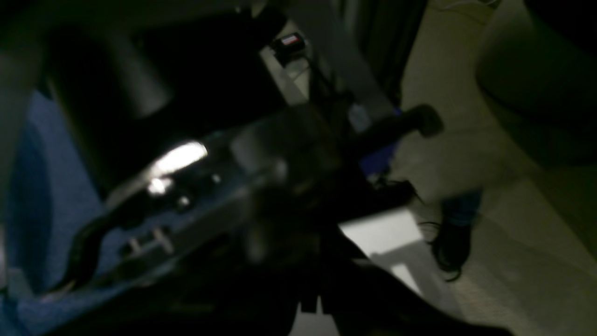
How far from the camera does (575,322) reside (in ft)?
1.788
